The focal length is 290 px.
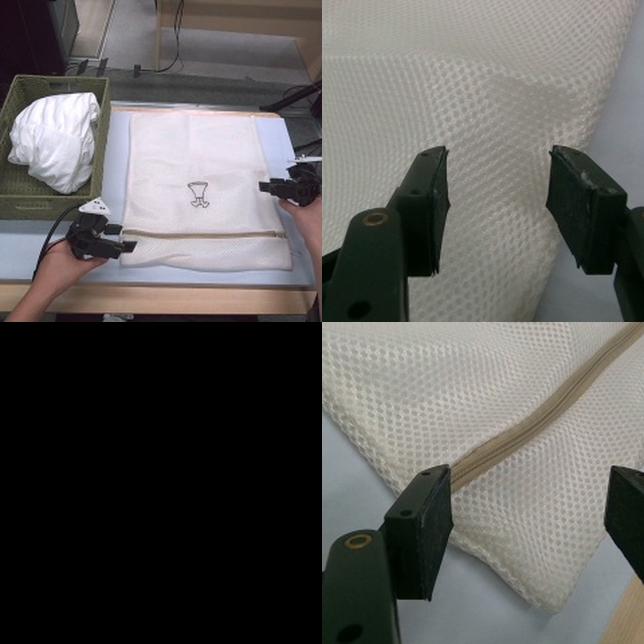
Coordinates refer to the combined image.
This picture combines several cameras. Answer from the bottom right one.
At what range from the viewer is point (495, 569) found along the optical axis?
0.14m

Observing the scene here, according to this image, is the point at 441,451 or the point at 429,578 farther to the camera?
the point at 441,451

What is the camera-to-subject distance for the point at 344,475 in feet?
0.44

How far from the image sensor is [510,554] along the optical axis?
137mm

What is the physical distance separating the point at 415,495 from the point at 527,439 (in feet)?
0.30

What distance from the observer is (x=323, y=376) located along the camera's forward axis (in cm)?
14.1

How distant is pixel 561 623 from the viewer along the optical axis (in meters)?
0.14

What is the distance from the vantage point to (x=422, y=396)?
151 mm

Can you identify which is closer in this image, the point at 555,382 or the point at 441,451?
the point at 441,451

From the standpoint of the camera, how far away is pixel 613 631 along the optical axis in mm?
152

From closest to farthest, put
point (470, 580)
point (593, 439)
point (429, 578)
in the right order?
point (429, 578) → point (470, 580) → point (593, 439)

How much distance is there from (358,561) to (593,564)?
0.422 ft

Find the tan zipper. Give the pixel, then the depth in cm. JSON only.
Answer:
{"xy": [552, 408], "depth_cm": 17.4}

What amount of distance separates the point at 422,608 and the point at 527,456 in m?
0.09

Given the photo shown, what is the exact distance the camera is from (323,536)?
0.12 m

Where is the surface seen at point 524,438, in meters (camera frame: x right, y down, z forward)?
(0.023, -0.025, 0.159)

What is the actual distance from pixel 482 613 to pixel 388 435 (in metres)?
0.09

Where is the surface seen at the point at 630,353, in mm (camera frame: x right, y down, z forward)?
(114, -101, 218)
